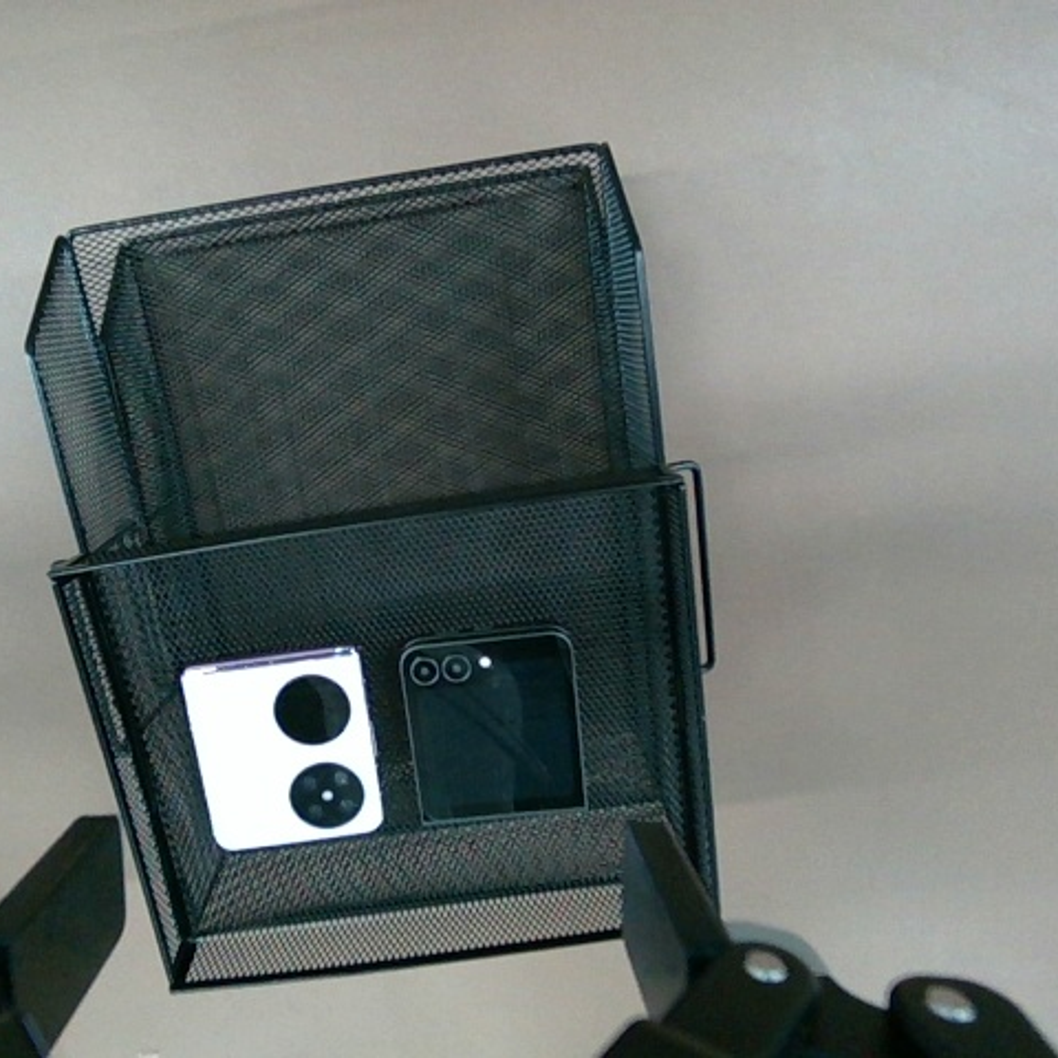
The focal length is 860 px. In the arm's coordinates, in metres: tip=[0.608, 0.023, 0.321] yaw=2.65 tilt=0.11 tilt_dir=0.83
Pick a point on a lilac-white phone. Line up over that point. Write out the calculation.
Lilac-white phone: pixel (283, 748)
Going straight down, the gripper lands at: (427, 513)
Offset right in the picture ≈ -0.057 m
Offset up in the picture ≈ -0.071 m
Picture right, in the arm's axes = (cos(yaw), sin(yaw)) = (cos(2.65), sin(2.65)) = (-0.882, 0.472)
Picture up, in the arm's axes = (-sin(yaw), cos(yaw)) = (-0.472, -0.882)
Move = offset right * picture right + offset up * picture up = -0.057 * (-0.882, 0.472) + (-0.071) * (-0.472, -0.882) = (0.084, 0.036) m
Goal = tip + move = (0.608, 0.023) + (0.084, 0.036) = (0.692, 0.059) m
Distance to move = sqrt(0.084^2 + 0.036^2) = 0.091 m
Already lined up (within 0.02 m)? 0.091 >= 0.02, so no
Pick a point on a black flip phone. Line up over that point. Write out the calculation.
Black flip phone: pixel (492, 730)
Going straight down, the gripper lands at: (427, 513)
Offset right in the picture ≈ 0.031 m
Offset up in the picture ≈ -0.064 m
Picture right, in the arm's axes = (cos(yaw), sin(yaw)) = (cos(2.65), sin(2.65)) = (-0.882, 0.472)
Picture up, in the arm's axes = (-sin(yaw), cos(yaw)) = (-0.472, -0.882)
Move = offset right * picture right + offset up * picture up = 0.031 * (-0.882, 0.472) + (-0.064) * (-0.472, -0.882) = (0.003, 0.071) m
Goal = tip + move = (0.608, 0.023) + (0.003, 0.071) = (0.611, 0.094) m
Distance to move = sqrt(0.003^2 + 0.071^2) = 0.071 m
Already lined up (within 0.02 m)? 0.071 >= 0.02, so no
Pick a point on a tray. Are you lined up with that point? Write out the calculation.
Tray: pixel (391, 951)
Going straight down, the gripper lands at: (427, 513)
Offset right in the picture ≈ -0.014 m
Offset up in the picture ≈ -0.171 m
Picture right, in the arm's axes = (cos(yaw), sin(yaw)) = (cos(2.65), sin(2.65)) = (-0.882, 0.472)
Picture up, in the arm's axes = (-sin(yaw), cos(yaw)) = (-0.472, -0.882)
Move = offset right * picture right + offset up * picture up = -0.014 * (-0.882, 0.472) + (-0.171) * (-0.472, -0.882) = (0.093, 0.144) m
Goal = tip + move = (0.608, 0.023) + (0.093, 0.144) = (0.701, 0.167) m
Distance to move = sqrt(0.093^2 + 0.144^2) = 0.171 m
Lined up (within 0.02 m)? 0.171 >= 0.02, so no
